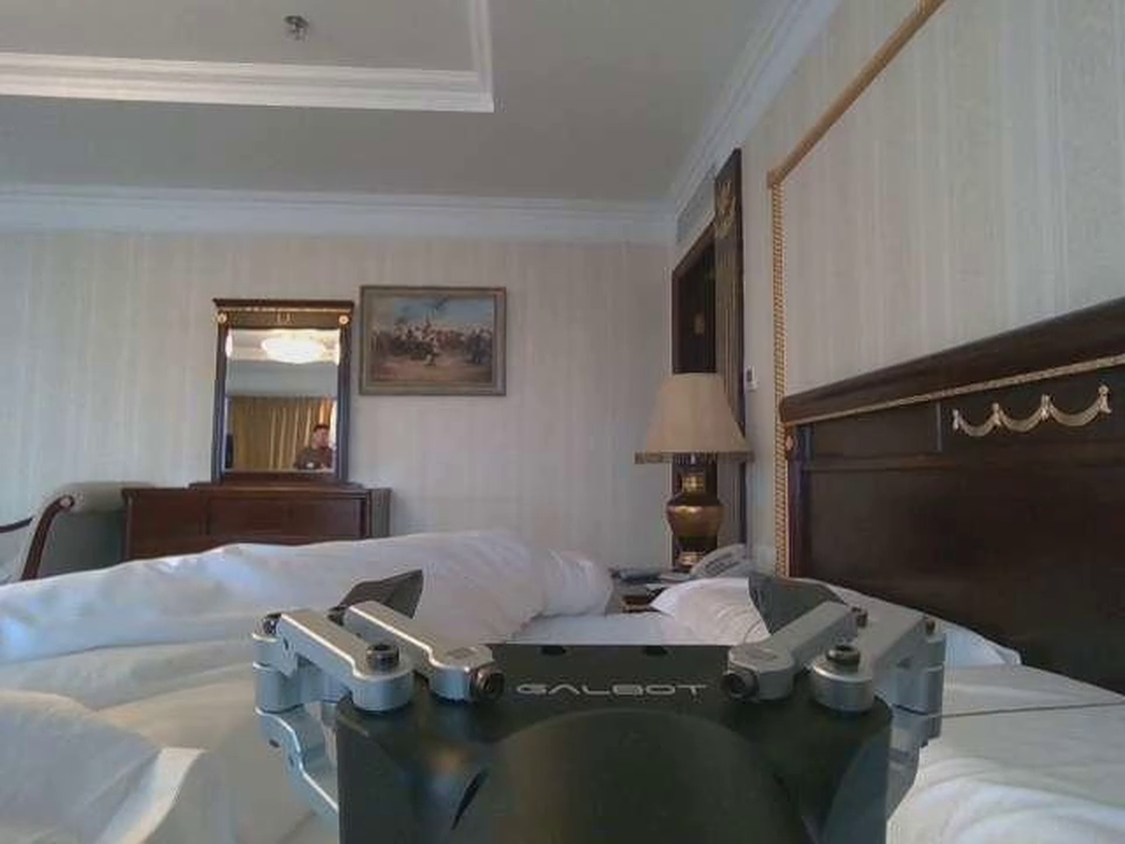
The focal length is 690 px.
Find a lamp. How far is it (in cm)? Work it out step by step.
Location: (693, 429)
Edge pixels: (665, 379), (719, 526)
Size in pixels = √((719 - 665)² + (526 - 379)²) = 157 px
Actual size ≈ 54.5 cm
Depth = focal length · actual size / size in pixels = 690 · 54.5 / 157 = 239.5 cm
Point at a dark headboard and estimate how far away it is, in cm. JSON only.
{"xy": [994, 531], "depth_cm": 113.3}
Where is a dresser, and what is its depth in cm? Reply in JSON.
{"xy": [173, 519], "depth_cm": 303.8}
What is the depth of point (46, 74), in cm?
264.1
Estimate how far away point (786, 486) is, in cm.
208.3
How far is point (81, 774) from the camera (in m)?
0.365
